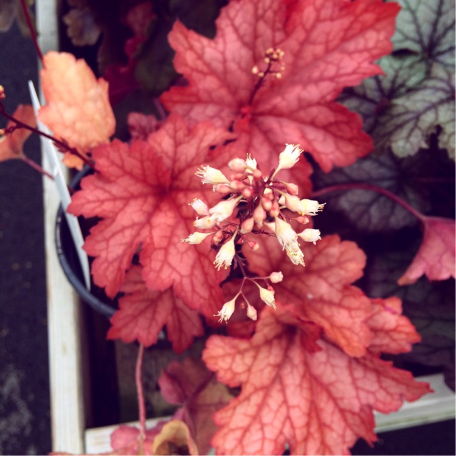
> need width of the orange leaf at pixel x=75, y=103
My estimate is 4.0 centimeters.
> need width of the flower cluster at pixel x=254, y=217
My estimate is 5.6 centimeters.
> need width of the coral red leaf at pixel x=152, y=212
My estimate is 9.8 centimeters.
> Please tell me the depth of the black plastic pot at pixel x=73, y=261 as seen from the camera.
45.8 centimeters, roughly.
